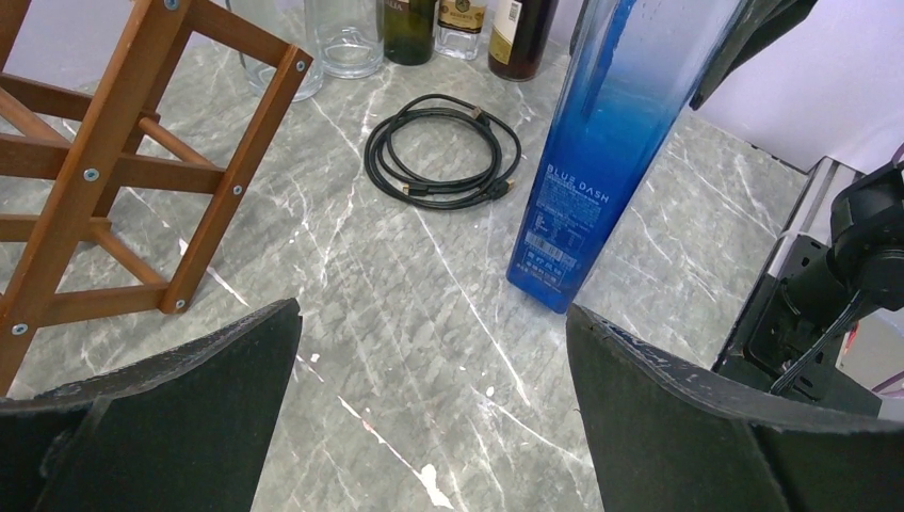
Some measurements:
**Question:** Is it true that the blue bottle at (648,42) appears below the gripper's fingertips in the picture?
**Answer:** No

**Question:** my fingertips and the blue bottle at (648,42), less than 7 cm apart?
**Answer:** No

